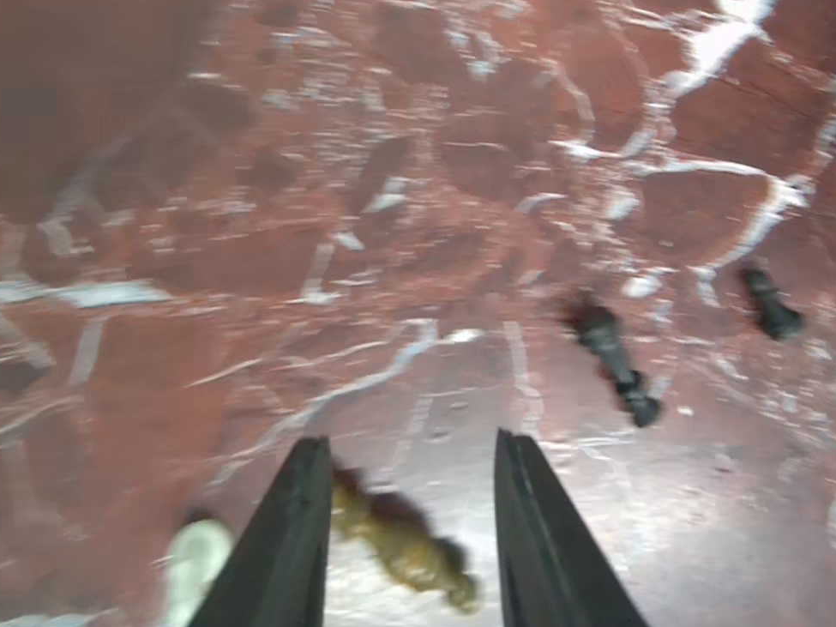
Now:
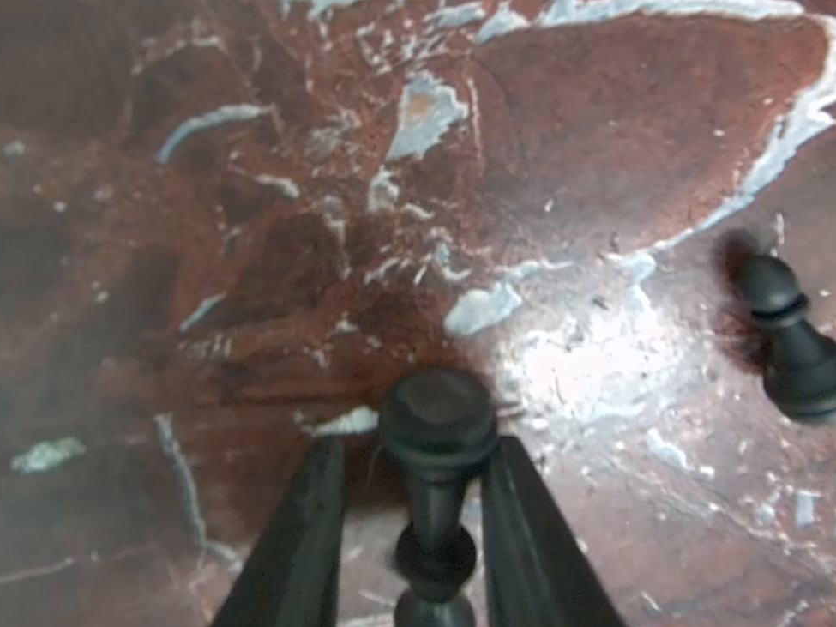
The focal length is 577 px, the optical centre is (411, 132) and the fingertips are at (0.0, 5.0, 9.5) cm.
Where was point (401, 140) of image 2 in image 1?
[612, 211]
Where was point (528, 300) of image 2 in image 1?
[661, 285]
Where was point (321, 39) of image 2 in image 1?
[581, 170]
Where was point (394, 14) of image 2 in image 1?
[608, 163]
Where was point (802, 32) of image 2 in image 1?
[761, 180]
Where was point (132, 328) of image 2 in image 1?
[503, 280]
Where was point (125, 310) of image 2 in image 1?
[501, 272]
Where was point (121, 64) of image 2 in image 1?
[509, 174]
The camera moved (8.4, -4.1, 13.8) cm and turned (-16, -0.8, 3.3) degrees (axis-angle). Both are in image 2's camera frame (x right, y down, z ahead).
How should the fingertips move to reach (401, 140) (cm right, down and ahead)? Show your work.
Same point in image 1: (612, 211)
Lens distortion: small
Corrected for the turn = (612, 211) rotated by (16, 0.8, -3.3) degrees = (621, 37)
Shift in x = 621 − 401 = 220 px
Pixels from centre = 621 − 411 = 210 px
Depth = (focal length × move right − pixels from centre × move ahead) ÷ shift = (577 × 8.4 − 210 × 13.8) ÷ 220 = (4846.8 − 2898) ÷ 220 = 1948.8 ÷ 220 = 8.9 cm
Right of the camera = (x − centre x) × depth ÷ focal length = (401 − 411) × 8.9 ÷ 577 = -0.2 cm
Down from the camera = (y − centre y) × depth ÷ focal length = (140 − 132) × 8.9 ÷ 577 = 0.1 cm
From the fingertips = (right, down, depth) − fingertips = (-0.2, 0.1, 8.9) − (0.0, 5.0, 9.5) = (-0.2, -4.9, -0.6) cm
Between the fingers? no
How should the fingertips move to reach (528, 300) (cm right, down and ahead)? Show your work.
Same point in image 1: (661, 285)
Lens distortion: small, but non-square pixels can throw off triangulation
Estimated depth ≈ 9.7 cm
Right of the camera ≈ 2.0 cm
Down from the camera ≈ 2.6 cm
From the fingertips = (right, down, depth) − fingertips = (2.0, 2.6, 9.7) − (0.0, 5.0, 9.5) = (2.0, -2.4, 0.2) cm
Between the fingers? no
